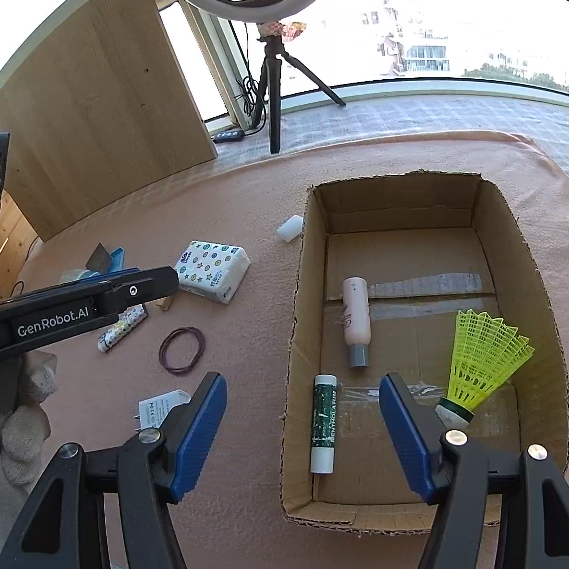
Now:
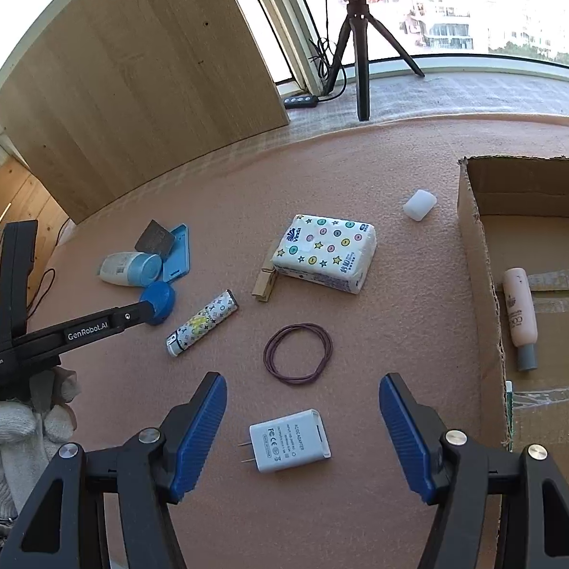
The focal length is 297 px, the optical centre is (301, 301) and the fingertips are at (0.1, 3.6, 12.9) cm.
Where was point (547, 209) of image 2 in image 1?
[415, 221]
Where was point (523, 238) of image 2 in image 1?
[383, 251]
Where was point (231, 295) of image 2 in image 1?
[143, 305]
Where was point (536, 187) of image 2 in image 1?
[395, 202]
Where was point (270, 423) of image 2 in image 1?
[152, 399]
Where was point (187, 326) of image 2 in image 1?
[112, 329]
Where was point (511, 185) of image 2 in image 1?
[368, 203]
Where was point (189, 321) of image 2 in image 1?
[114, 325]
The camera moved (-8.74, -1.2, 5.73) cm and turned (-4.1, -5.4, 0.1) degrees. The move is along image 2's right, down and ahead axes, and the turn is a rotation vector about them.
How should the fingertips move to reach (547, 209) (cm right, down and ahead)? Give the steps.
Match in image 1: (415, 221)
Lens distortion: too large to triangulate
Depth ≈ 18.7 cm
Right of the camera ≈ 21.9 cm
Down from the camera ≈ -8.2 cm
Offset = (right, down, depth) − fingertips = (21.9, -8.2, 18.7) − (0.1, 3.6, 12.9) = (21.8, -11.8, 5.8) cm
Is that point where the fingertips would close? no
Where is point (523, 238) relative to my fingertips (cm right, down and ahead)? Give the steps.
Match in image 1: (383, 251)
Lens distortion: too large to triangulate
Depth ≈ 19.4 cm
Right of the camera ≈ 18.6 cm
Down from the camera ≈ -5.3 cm
Offset = (right, down, depth) − fingertips = (18.6, -5.3, 19.4) − (0.1, 3.6, 12.9) = (18.5, -8.9, 6.5) cm
Is that point where the fingertips would close? no
